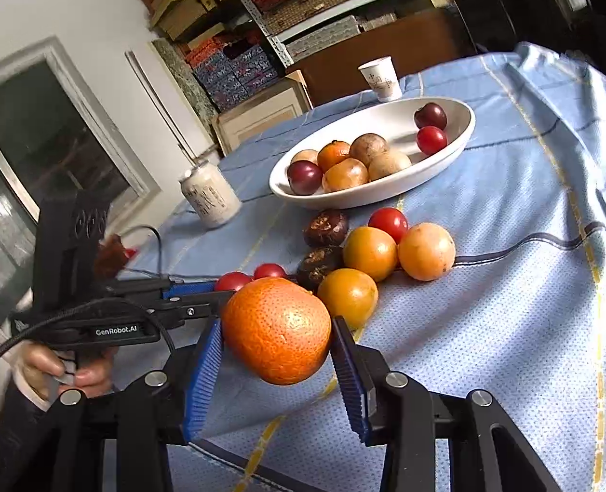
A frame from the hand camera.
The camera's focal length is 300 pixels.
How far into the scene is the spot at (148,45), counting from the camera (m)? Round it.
It's about 1.32 m away.

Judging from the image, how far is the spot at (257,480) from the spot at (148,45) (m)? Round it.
They're about 2.02 m apart.

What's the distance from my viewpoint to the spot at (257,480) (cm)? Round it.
That's 11 cm.

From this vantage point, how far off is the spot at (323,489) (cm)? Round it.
10 cm.

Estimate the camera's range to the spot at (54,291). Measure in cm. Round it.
14 cm, roughly.

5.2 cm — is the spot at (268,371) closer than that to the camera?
no

